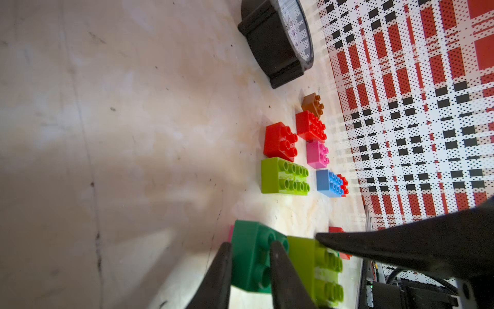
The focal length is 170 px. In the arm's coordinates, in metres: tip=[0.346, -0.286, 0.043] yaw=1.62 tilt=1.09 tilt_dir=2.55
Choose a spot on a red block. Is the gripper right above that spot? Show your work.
Red block: at (280, 139)
Spot straight below the gripper: (249, 251)
Gap right in the picture ~ 0.063 m
Gap up in the picture ~ 0.084 m
Picture right, in the arm's axes = (cos(yaw), sin(yaw)) = (cos(1.62), sin(1.62)) = (-0.049, 0.999)
Picture up, in the arm's axes = (-sin(yaw), cos(yaw)) = (-0.999, -0.049)
Move = gap right * picture right + gap up * picture up = 0.063 * (-0.049, 0.999) + 0.084 * (-0.999, -0.049) = (-0.087, 0.059) m
New position = tip + move = (0.346, -0.286) + (-0.087, 0.059) = (0.259, -0.227) m
Distance to move = sqrt((-0.087)**2 + 0.059**2) = 0.105 m
Lined up (within 0.02 m)? 0.105 >= 0.02, so no
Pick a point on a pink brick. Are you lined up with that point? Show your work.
Pink brick: at (318, 160)
Spot straight below the gripper: (249, 251)
Gap right in the picture ~ 0.173 m
Gap up in the picture ~ 0.089 m
Picture right, in the arm's axes = (cos(yaw), sin(yaw)) = (cos(1.62), sin(1.62)) = (-0.049, 0.999)
Picture up, in the arm's axes = (-sin(yaw), cos(yaw)) = (-0.999, -0.049)
Move = gap right * picture right + gap up * picture up = 0.173 * (-0.049, 0.999) + 0.089 * (-0.999, -0.049) = (-0.097, 0.168) m
New position = tip + move = (0.346, -0.286) + (-0.097, 0.168) = (0.249, -0.118) m
Distance to move = sqrt((-0.097)**2 + 0.168**2) = 0.194 m
Lined up (within 0.02 m)? 0.194 >= 0.02, so no
